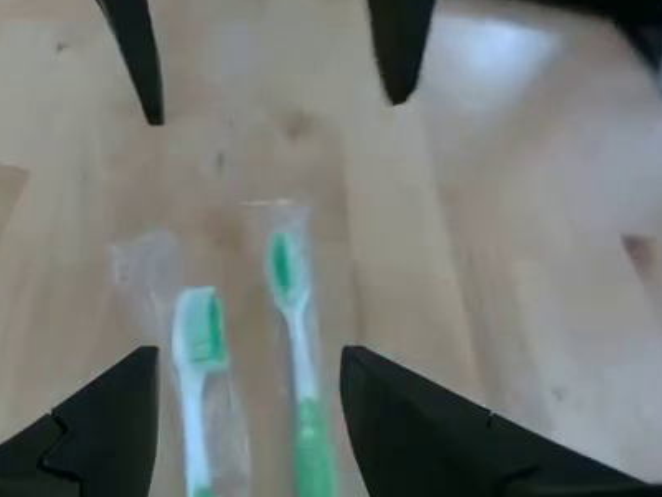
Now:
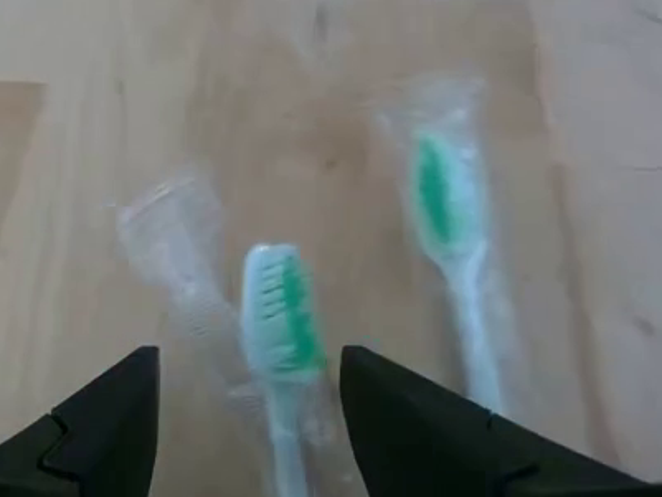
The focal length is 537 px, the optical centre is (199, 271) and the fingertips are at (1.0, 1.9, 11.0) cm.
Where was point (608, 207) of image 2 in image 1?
[381, 287]
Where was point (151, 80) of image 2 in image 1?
[105, 178]
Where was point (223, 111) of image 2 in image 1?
[153, 203]
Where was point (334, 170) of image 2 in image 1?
[220, 247]
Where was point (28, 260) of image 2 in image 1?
[7, 285]
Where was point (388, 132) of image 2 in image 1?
[256, 229]
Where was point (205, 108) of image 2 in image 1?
[141, 199]
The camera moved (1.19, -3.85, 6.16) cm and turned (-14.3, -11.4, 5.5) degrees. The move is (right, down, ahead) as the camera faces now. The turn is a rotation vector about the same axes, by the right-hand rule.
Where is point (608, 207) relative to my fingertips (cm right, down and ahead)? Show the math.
In image 1: (381, 287)
Lens distortion: small
Corrected for the turn = (381, 287) rotated by (14.3, 11.4, -5.5) degrees = (513, 120)
Disparity in x = 513 - 608 = -95 px
Pixels from centre = 513 - 199 = 314 px
Depth = (focal length * move right - pixels from centre * move ahead) / disparity = (537 * 1.19 - 314 * 6.16) / (-95) = (639.03 - 1934.24) / (-95) = -1295.21 / (-95) = 13.6 cm
Right of the camera ~ 10.5 cm
Down from the camera ~ -1.7 cm
Offset = (right, down, depth) - fingertips = (10.5, -1.7, 13.6) - (1.0, 1.9, 11.0) = (9.5, -3.6, 2.6) cm
Is that point where the fingertips would close? no
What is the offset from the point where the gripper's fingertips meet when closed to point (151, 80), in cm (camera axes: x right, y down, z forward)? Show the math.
In image 1: (105, 178)
Lens distortion: small
Corrected for the turn = (105, 178) rotated by (14.3, 11.4, -5.5) degrees = (194, 38)
Disparity in x = 194 - 151 = 43 px
Pixels from centre = 194 - 199 = -5 px
Depth = (focal length * move right - pixels from centre * move ahead) / disparity = (537 * 1.19 - (-5) * 6.16) / 43 = (639.03 - (-30.8)) / 43 = 669.83 / 43 = 15.6 cm
Right of the camera = (x - centre x) * depth / focal length = (151 - 199) * 15.6 / 537 = -1.4 cm
Down from the camera = (y - centre y) * depth / focal length = (80 - 271) * 15.6 / 537 = -5.5 cm
Offset = (right, down, depth) - fingertips = (-1.4, -5.5, 15.6) - (1.0, 1.9, 11.0) = (-2.4, -7.4, 4.6) cm
Is that point where the fingertips would close? no
